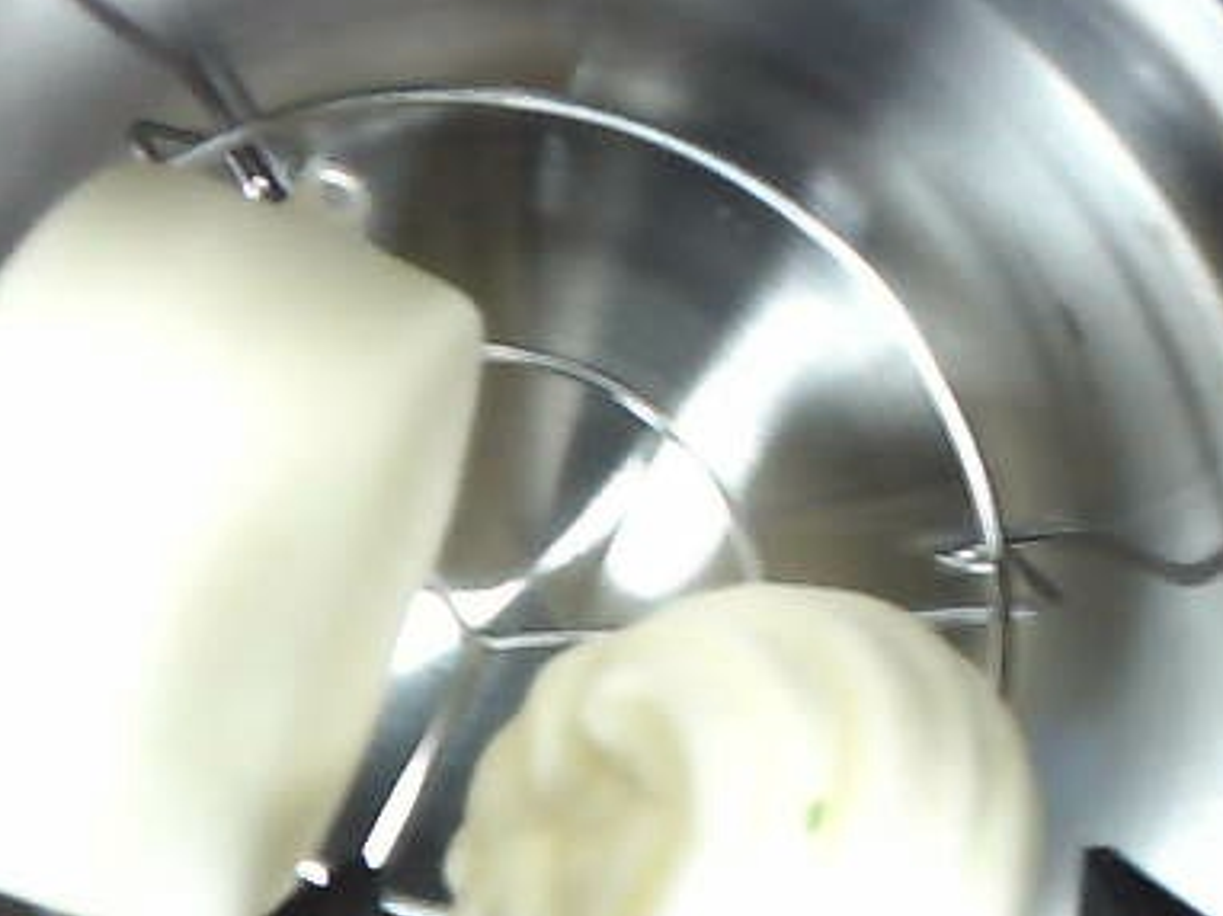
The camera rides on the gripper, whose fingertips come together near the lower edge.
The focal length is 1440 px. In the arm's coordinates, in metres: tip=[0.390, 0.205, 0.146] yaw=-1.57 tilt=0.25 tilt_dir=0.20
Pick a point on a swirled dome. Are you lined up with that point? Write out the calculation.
Swirled dome: pixel (737, 882)
Spot straight below the gripper: (741, 902)
Offset right in the picture ~ -0.001 m
Offset up in the picture ~ 0.004 m
Picture right, in the arm's axes = (cos(yaw), sin(yaw)) = (cos(-1.57), sin(-1.57)) = (0.001, -1.000)
Picture up, in the arm's axes = (-sin(yaw), cos(yaw)) = (1.000, 0.001)
Move = offset right * picture right + offset up * picture up = -0.001 * (0.001, -1.000) + 0.004 * (1.000, 0.001) = (0.004, 0.001) m
Goal = tip + move = (0.390, 0.205) + (0.004, 0.001) = (0.394, 0.206) m
Length of the move = sqrt(0.004**2 + 0.001**2) = 0.004 m
Lined up (within 0.02 m)? 0.004 < 0.02, so yes
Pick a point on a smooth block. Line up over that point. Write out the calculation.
Smooth block: pixel (145, 581)
Spot straight below the gripper: (741, 902)
Offset right in the picture ~ -0.042 m
Offset up in the picture ~ 0.029 m
Picture right, in the arm's axes = (cos(yaw), sin(yaw)) = (cos(-1.57), sin(-1.57)) = (0.001, -1.000)
Picture up, in the arm's axes = (-sin(yaw), cos(yaw)) = (1.000, 0.001)
Move = offset right * picture right + offset up * picture up = -0.042 * (0.001, -1.000) + 0.029 * (1.000, 0.001) = (0.029, 0.042) m
Goal = tip + move = (0.390, 0.205) + (0.029, 0.042) = (0.419, 0.247) m
Length of the move = sqrt(0.029**2 + 0.042**2) = 0.051 m
Lined up before moving (within 0.02 m)? 0.051 >= 0.02, so no
